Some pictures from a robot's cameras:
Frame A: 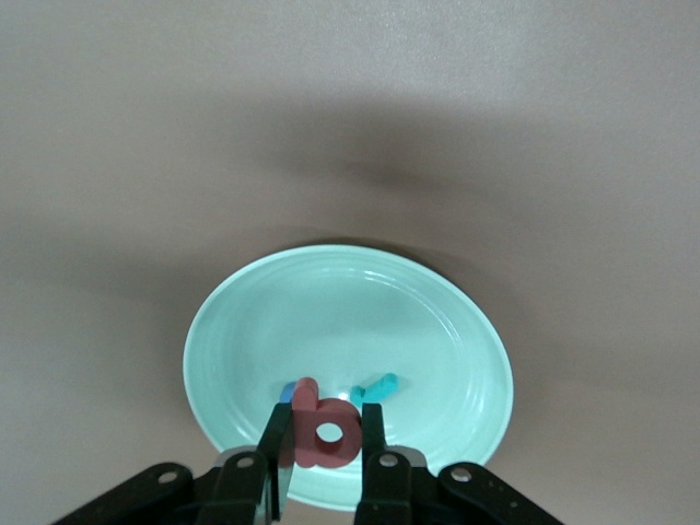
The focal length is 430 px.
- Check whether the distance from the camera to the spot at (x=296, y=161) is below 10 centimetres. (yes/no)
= No
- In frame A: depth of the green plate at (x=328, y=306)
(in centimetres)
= 25.2
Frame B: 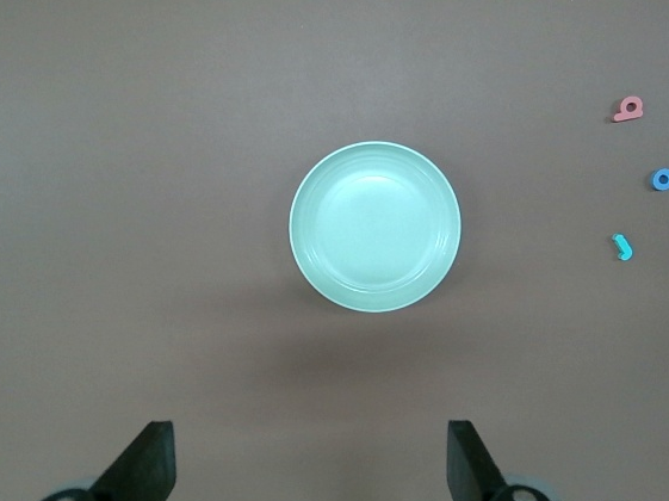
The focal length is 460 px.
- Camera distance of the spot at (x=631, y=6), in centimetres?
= 50.8
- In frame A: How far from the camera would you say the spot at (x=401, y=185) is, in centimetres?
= 22.4
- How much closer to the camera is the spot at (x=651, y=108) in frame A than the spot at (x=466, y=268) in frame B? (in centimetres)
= 36.3
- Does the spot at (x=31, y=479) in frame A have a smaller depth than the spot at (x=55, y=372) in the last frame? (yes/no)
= Yes
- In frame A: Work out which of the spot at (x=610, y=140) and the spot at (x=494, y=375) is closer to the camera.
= spot at (x=610, y=140)
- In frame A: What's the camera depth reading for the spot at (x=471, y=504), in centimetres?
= 9.8
